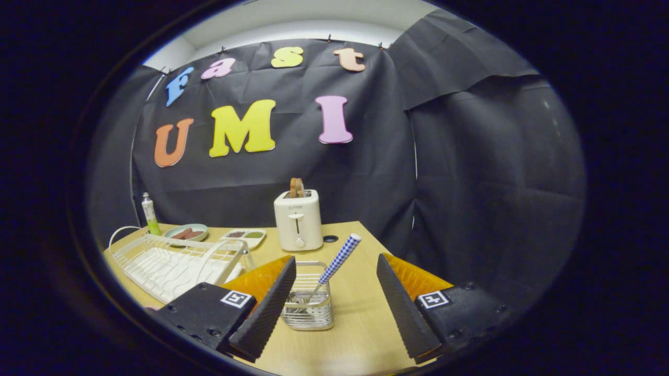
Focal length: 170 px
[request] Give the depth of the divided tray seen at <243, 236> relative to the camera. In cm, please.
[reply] 51.6 cm
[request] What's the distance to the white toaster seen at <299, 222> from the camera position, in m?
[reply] 0.412 m
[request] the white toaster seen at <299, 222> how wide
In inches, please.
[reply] 4.7 in
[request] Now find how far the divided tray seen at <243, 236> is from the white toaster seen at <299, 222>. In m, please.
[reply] 0.280 m
